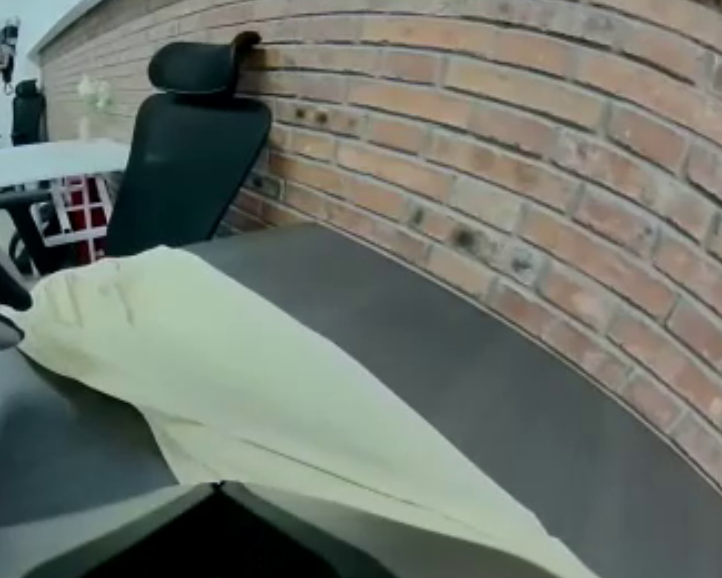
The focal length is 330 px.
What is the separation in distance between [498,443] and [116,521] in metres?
0.345

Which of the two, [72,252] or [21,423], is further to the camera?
[72,252]

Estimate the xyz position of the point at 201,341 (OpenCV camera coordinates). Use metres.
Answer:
(-0.150, 0.050, 0.291)

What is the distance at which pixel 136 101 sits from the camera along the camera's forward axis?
1.029 metres

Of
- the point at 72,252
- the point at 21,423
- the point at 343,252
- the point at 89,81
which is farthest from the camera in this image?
the point at 89,81

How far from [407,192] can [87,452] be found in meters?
0.594

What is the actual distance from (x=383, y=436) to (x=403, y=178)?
460 mm

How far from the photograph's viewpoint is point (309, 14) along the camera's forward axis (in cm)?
60.1

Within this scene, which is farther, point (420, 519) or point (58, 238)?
point (58, 238)

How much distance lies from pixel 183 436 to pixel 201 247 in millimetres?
353

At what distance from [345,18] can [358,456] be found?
0.714 metres

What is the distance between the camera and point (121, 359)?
236mm

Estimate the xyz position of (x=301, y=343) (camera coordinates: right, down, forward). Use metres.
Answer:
(-0.060, 0.056, 0.342)

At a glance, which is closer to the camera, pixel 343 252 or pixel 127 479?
pixel 127 479

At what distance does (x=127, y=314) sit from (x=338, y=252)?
0.389 m

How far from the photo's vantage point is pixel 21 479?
12.0 cm

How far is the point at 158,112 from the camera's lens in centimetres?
72.3

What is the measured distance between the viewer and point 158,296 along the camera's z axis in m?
0.324

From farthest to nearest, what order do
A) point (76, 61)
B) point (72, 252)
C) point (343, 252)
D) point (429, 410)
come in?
1. point (76, 61)
2. point (72, 252)
3. point (343, 252)
4. point (429, 410)

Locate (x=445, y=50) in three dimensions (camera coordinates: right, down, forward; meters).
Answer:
(0.159, -0.373, 0.511)

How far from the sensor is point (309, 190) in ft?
2.357

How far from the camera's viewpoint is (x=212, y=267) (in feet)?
1.340

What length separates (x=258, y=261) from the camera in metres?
0.496
